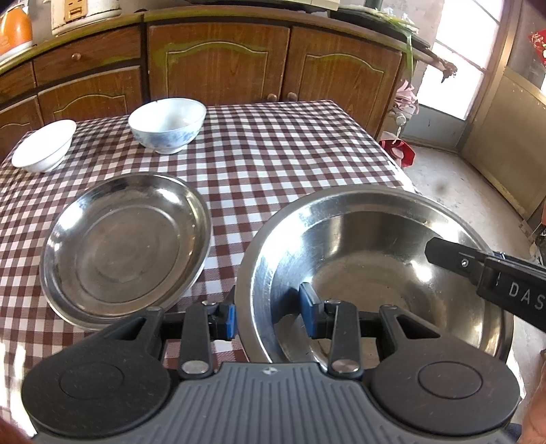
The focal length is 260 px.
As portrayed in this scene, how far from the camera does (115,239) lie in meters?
0.265

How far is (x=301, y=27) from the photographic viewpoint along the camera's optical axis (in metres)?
0.504

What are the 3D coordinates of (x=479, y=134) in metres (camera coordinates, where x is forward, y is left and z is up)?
(1.461, -1.728, 0.816)

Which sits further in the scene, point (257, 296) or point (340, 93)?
point (340, 93)

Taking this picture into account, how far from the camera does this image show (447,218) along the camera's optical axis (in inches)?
5.81

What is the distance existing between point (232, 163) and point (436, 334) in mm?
368

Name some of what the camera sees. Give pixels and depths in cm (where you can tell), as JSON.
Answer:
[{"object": "shallow steel plate", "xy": [123, 246], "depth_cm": 26.0}, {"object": "checkered table", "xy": [280, 154], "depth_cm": 42.3}, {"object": "blue-patterned white bowl", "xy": [167, 125], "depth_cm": 40.1}, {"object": "small white bowl", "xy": [44, 145]}]

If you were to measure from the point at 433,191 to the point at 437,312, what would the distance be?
4.555ft

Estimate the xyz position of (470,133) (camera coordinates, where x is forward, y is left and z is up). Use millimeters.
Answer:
(1550, -1687, 848)

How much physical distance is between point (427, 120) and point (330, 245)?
1.947 meters

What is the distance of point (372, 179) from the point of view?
406mm

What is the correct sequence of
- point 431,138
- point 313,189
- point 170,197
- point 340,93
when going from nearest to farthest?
point 170,197 < point 313,189 < point 340,93 < point 431,138

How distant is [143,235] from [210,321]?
0.218 metres

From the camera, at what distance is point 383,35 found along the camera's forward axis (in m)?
0.519

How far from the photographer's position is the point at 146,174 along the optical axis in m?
0.299

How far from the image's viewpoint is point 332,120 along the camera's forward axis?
544 millimetres

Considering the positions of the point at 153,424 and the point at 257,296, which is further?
the point at 257,296

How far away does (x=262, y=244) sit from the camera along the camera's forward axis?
143mm
